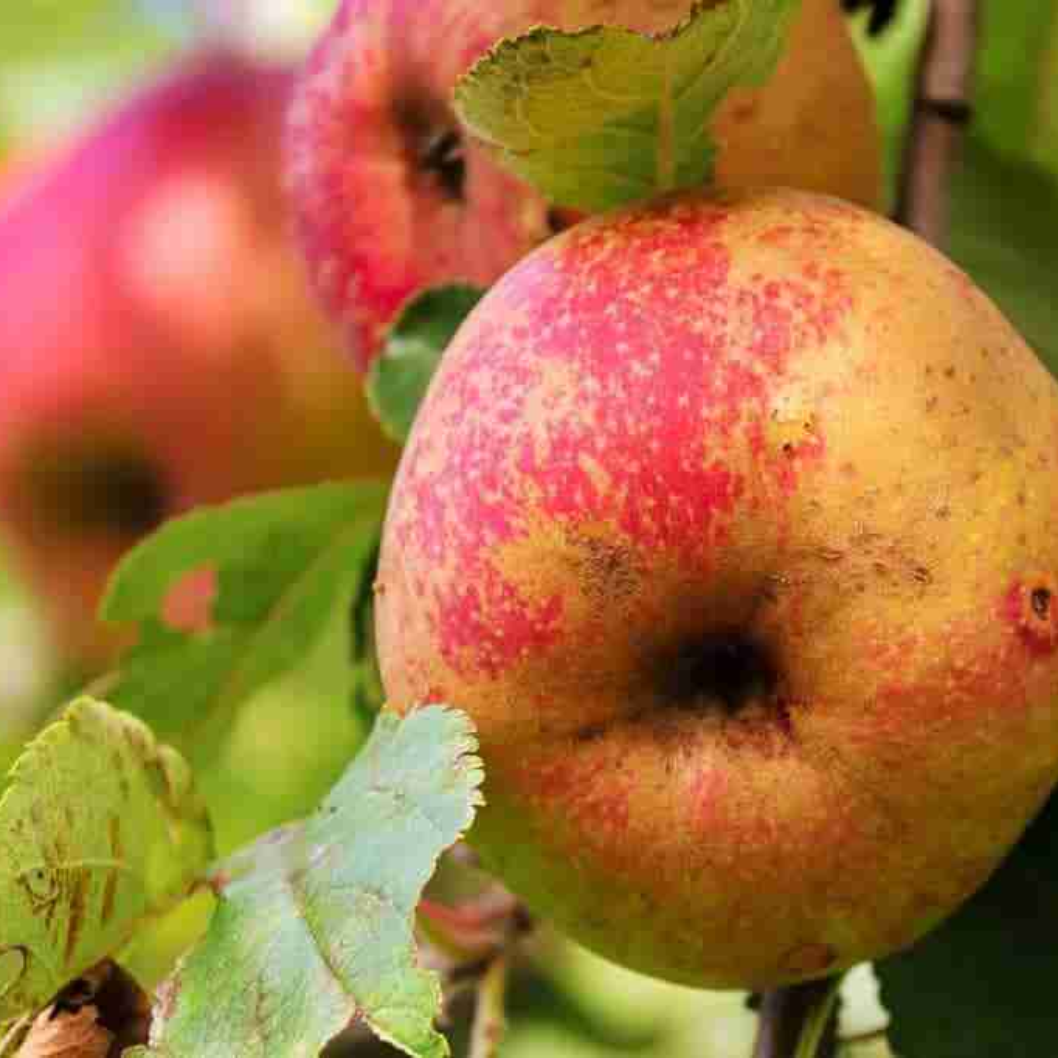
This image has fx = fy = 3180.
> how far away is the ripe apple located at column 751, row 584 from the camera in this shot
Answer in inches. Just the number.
12.4
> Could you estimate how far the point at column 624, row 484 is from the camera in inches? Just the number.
12.1
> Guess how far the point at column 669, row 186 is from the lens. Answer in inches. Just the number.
13.4
